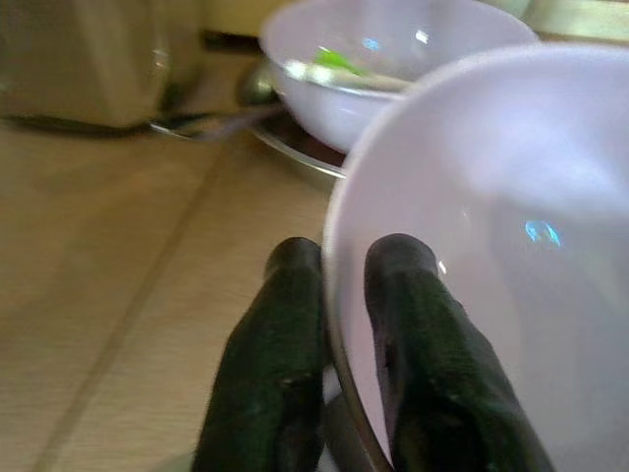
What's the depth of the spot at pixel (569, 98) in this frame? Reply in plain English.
As far as I can tell, the spot at pixel (569, 98) is 13.2 cm from the camera.

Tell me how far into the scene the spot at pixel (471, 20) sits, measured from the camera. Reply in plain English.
The camera's distance to the spot at pixel (471, 20) comes out to 23.8 cm.

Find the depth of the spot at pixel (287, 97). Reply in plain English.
Relative to the camera, the spot at pixel (287, 97) sits at a depth of 19.2 cm.

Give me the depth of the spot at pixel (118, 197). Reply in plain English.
The range from the camera to the spot at pixel (118, 197) is 21.2 cm.

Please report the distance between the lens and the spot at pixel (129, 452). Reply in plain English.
The spot at pixel (129, 452) sits 13.0 cm from the camera.

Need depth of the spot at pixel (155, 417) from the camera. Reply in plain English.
Measured from the camera, the spot at pixel (155, 417) is 13.8 cm away.

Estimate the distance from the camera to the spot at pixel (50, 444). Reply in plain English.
In this image, the depth of the spot at pixel (50, 444) is roughly 13.1 cm.

